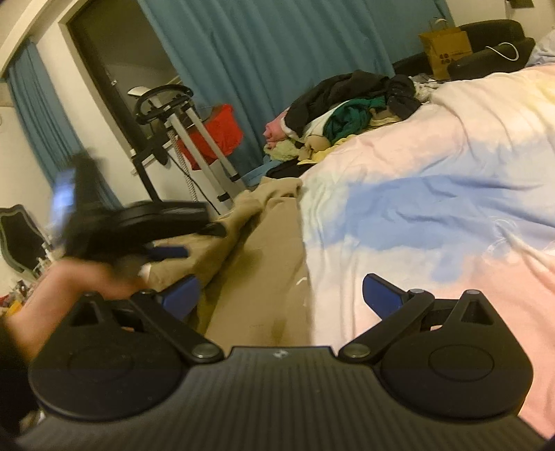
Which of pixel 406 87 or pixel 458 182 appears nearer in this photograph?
pixel 458 182

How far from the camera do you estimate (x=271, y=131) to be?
1194mm

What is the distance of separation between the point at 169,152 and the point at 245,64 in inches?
28.25

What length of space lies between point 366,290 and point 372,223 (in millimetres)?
174

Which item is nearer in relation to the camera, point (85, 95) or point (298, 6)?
point (298, 6)

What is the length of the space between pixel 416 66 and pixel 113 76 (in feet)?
6.581

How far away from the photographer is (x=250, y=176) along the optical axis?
4.127 feet

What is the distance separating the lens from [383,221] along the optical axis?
281mm

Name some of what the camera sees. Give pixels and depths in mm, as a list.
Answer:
- brown paper bag (446, 49): 929 mm
- exercise machine (167, 115): 852 mm

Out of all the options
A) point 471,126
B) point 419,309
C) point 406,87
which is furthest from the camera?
point 406,87

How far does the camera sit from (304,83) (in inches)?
50.50

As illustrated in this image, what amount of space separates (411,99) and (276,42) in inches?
30.77

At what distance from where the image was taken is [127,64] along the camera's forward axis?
4.355 feet

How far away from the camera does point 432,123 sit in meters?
0.369

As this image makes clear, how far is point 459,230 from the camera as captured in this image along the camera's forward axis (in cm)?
21.2

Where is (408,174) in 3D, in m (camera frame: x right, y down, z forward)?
(0.175, -0.059, 0.323)

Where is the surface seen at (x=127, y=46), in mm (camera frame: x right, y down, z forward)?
(-1078, -1191, 1256)

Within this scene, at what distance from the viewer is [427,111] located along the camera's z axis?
0.426 m
